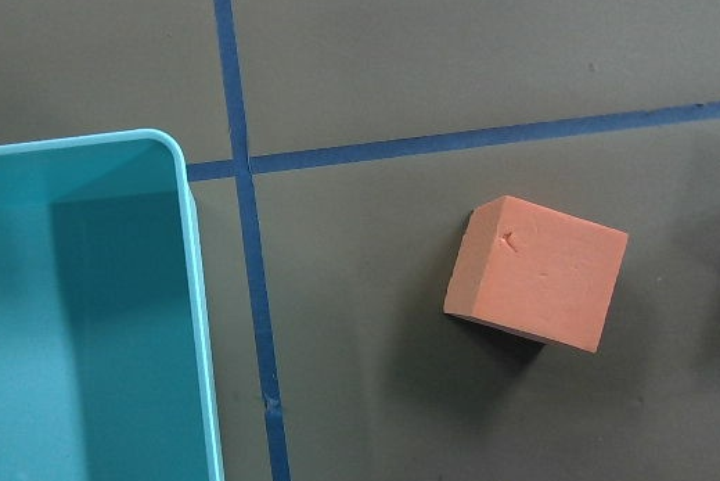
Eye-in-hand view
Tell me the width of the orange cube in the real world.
8.0 cm

